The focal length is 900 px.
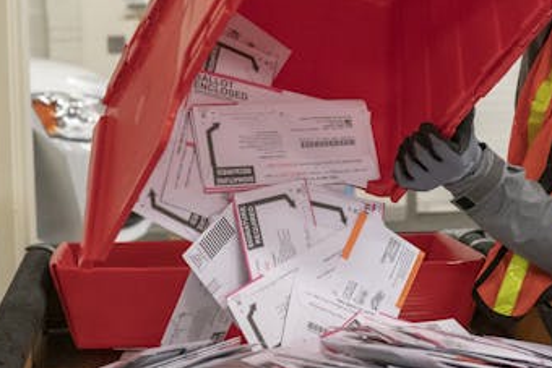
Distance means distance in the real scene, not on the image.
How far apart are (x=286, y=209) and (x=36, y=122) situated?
1.98m

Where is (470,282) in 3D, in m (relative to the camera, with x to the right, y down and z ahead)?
(0.28, 0.14, 1.30)

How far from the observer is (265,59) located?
1.21m

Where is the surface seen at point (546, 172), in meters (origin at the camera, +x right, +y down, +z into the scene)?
(0.43, -0.02, 1.42)

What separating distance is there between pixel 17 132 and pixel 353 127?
953mm

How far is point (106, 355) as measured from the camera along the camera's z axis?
4.27 ft

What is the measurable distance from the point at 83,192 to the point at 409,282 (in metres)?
1.92

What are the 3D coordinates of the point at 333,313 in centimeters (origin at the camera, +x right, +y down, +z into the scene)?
(7, 16, 111)

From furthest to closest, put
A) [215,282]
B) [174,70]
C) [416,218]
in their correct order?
1. [416,218]
2. [215,282]
3. [174,70]

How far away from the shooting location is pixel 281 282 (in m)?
1.11

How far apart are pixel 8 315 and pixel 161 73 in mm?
364

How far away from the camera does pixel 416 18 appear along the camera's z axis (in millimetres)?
1220

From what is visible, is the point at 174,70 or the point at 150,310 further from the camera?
the point at 150,310

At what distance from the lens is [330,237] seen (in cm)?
117

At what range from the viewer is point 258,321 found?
1.07 m

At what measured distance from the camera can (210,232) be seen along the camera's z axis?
111 cm

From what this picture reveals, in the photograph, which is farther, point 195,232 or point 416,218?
point 416,218

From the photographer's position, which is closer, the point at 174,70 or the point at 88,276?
the point at 174,70

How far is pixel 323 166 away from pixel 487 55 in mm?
290

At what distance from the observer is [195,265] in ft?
3.58

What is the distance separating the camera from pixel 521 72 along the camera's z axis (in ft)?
5.30

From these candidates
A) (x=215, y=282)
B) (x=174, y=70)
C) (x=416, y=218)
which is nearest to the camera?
(x=174, y=70)

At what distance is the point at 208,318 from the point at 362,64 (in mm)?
411
